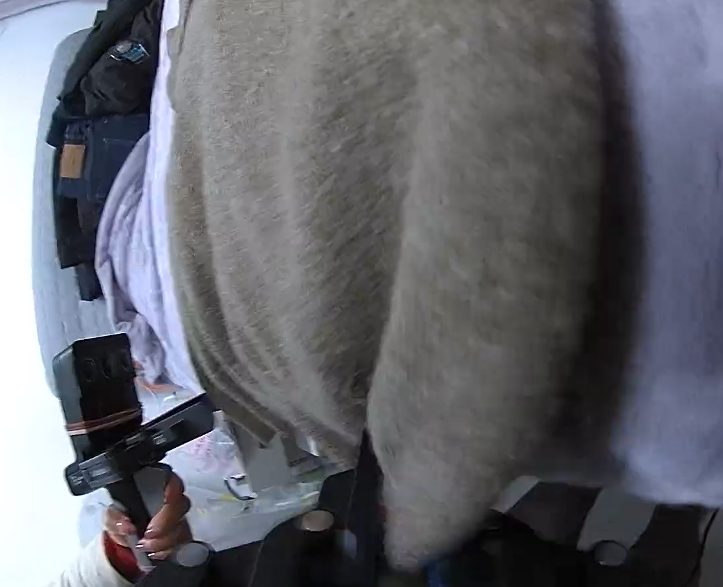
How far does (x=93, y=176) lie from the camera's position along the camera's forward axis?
0.855 metres

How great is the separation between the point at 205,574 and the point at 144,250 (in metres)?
0.935

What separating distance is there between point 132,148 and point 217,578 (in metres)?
1.044

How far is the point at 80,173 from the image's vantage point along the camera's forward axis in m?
0.843

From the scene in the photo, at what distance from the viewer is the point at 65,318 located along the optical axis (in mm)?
1168

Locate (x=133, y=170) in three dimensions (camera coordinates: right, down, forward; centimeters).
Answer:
(-56.3, -31.4, 86.3)

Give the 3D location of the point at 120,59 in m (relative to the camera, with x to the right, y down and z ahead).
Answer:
(-0.531, -0.524, 0.668)

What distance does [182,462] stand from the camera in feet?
3.562

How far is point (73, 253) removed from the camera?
3.134ft

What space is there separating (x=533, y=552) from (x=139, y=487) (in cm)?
29.8

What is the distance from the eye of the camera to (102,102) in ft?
2.399

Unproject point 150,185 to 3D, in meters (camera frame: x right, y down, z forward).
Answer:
(-0.478, -0.254, 0.814)

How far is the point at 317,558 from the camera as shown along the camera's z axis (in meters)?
0.075

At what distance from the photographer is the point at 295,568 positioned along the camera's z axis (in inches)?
2.57

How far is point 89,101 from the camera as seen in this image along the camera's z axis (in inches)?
28.26

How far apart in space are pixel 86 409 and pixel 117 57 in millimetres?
804
